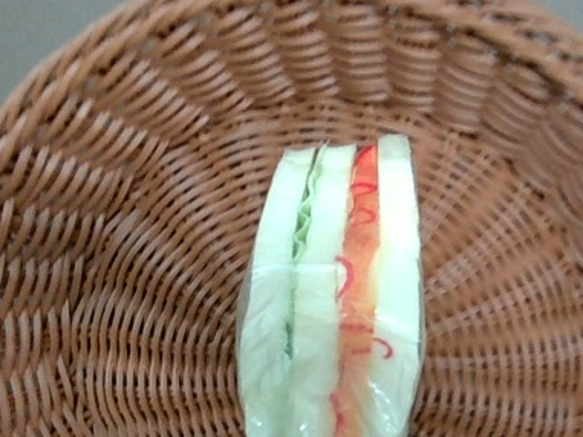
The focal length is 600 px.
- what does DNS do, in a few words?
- Translates domain names to IP addresses
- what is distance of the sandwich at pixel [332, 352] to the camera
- Maybe 14.5cm.
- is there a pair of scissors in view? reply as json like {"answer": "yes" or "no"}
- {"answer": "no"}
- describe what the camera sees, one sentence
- A plastic-wrapped sandwich with white bread and green and orange-red fillings sits in a round brown wicker basket.
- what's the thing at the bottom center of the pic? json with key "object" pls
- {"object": "sandwich in clear plastic wrap"}
